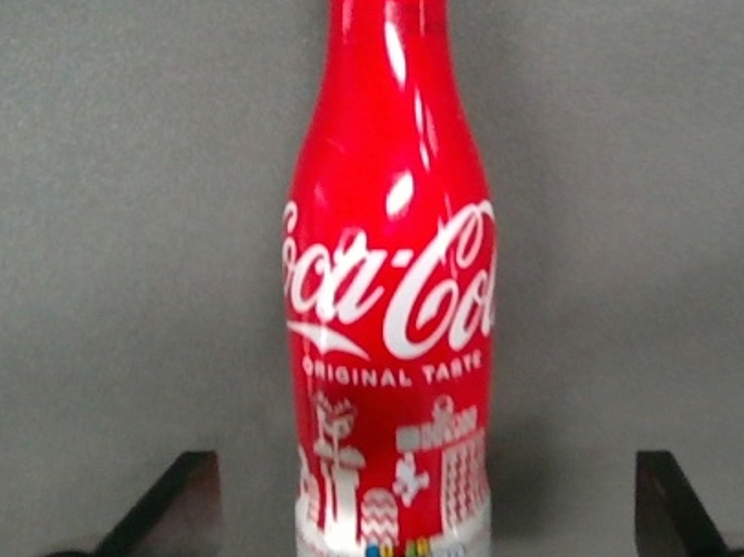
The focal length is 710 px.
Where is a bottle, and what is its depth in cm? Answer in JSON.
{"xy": [389, 250], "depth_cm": 14.4}
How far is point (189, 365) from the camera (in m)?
0.20
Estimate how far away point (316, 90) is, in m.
0.19
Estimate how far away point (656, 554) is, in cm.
11.9
